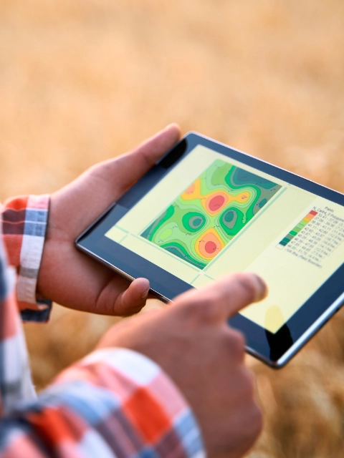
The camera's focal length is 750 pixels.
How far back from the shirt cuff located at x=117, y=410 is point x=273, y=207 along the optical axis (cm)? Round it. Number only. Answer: 22
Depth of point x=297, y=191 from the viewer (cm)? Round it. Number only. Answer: 76
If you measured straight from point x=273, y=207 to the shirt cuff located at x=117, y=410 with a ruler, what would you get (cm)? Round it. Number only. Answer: 30
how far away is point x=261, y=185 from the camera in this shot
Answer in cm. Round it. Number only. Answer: 78
